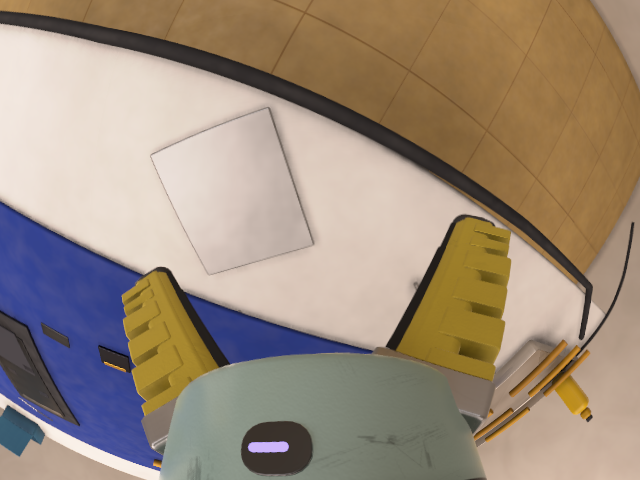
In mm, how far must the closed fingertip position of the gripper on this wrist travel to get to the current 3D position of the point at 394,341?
57

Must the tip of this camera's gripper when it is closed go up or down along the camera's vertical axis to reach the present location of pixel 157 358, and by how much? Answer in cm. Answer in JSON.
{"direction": "down", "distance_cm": 1.9}

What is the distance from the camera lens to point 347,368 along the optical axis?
4.2cm

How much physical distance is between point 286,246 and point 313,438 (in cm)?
26.0

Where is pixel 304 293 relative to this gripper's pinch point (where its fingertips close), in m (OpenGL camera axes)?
(-0.014, -0.047, -0.207)

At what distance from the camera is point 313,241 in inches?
11.43

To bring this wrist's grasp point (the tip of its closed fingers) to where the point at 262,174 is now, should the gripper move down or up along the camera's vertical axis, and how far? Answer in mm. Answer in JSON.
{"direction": "up", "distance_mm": 71}

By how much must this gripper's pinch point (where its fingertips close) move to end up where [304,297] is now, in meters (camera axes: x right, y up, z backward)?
(-0.014, -0.052, -0.210)

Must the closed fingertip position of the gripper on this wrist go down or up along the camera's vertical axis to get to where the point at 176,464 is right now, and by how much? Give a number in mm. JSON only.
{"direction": "down", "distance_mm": 22}

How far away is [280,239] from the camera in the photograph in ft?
0.935

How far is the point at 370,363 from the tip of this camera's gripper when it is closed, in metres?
0.075

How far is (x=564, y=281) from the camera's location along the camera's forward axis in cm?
37.7

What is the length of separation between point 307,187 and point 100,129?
21.5 centimetres

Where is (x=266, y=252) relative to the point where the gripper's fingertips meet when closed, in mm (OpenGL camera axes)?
(-50, 1, -173)

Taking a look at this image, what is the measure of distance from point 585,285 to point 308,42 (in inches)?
38.54

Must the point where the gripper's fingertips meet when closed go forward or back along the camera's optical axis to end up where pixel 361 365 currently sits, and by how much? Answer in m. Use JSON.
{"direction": "back", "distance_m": 0.075}

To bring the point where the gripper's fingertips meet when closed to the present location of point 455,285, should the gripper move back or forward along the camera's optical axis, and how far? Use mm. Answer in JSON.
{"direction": "back", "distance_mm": 44}

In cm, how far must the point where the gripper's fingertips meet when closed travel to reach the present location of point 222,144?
17.2

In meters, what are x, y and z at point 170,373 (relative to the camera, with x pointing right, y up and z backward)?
(-0.039, -0.034, -0.064)

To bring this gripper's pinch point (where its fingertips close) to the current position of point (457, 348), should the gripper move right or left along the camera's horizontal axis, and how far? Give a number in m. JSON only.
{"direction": "right", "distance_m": 0.035}
